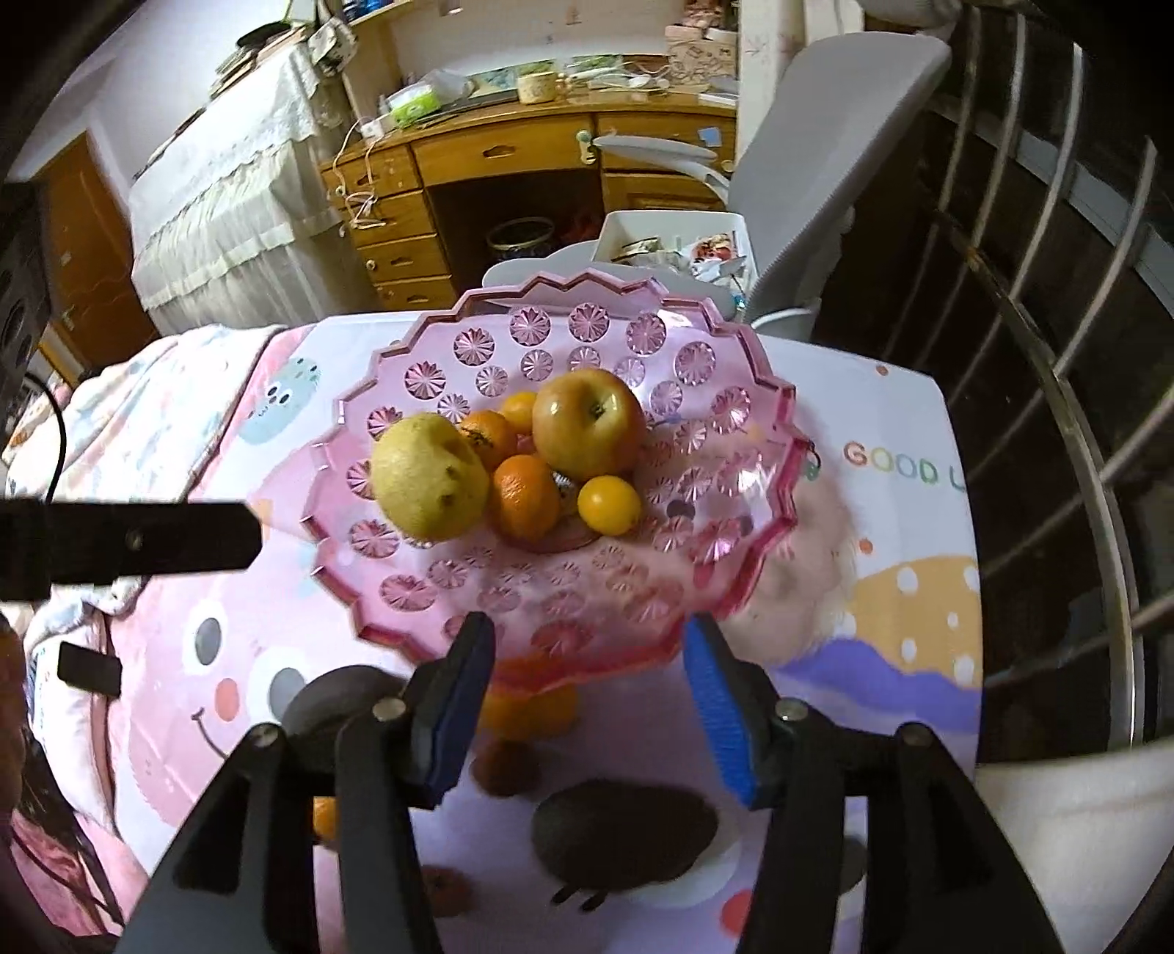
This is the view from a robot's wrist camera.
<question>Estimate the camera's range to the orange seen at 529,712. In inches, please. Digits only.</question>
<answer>7.2</answer>
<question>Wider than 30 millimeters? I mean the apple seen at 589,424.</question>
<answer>yes</answer>
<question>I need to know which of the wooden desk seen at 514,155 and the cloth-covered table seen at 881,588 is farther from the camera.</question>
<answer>wooden desk</answer>
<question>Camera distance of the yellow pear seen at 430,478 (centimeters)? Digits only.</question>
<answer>20.9</answer>
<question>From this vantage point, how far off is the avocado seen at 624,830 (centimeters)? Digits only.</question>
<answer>14.3</answer>
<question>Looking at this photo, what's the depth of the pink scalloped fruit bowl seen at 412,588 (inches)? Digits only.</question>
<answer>8.4</answer>
